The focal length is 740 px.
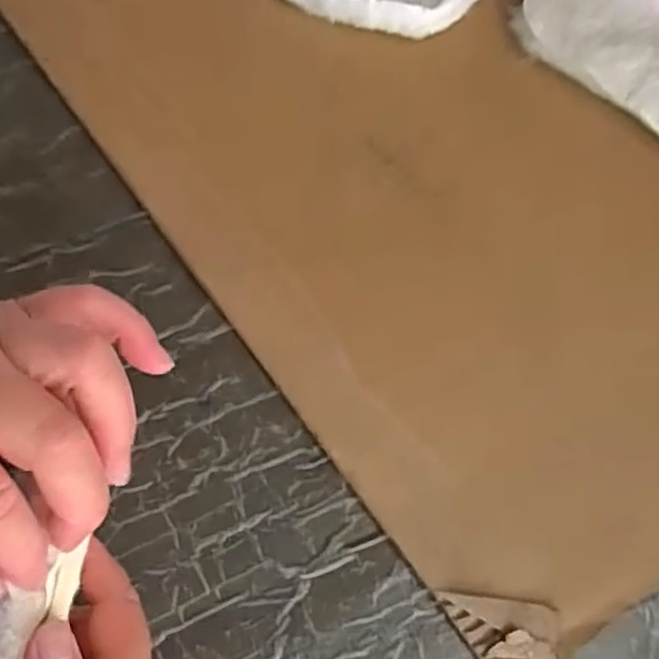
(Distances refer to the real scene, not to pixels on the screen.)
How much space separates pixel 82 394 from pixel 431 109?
0.897 ft

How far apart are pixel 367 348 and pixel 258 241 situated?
0.08 meters

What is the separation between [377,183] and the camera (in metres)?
0.41

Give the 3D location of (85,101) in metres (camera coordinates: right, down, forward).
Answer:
(-0.134, -0.119, 0.416)

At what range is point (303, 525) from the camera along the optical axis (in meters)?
0.35

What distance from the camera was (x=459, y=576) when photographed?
337 mm

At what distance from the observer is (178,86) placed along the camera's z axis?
41.4cm

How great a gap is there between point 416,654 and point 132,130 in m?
0.30

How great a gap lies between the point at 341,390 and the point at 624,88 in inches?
8.62

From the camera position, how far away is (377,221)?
39.9 centimetres

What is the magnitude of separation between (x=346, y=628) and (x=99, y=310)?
18.9 cm

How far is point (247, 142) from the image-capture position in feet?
1.33

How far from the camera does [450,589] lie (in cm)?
33.5

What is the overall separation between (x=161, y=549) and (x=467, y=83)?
293 mm

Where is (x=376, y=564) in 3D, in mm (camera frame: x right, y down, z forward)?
(22, 114, 343)

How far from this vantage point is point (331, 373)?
0.37m

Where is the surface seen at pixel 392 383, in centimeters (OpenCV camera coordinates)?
(3.0, 2.9, 37.1)

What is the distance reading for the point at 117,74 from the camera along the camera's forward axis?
41.8 centimetres
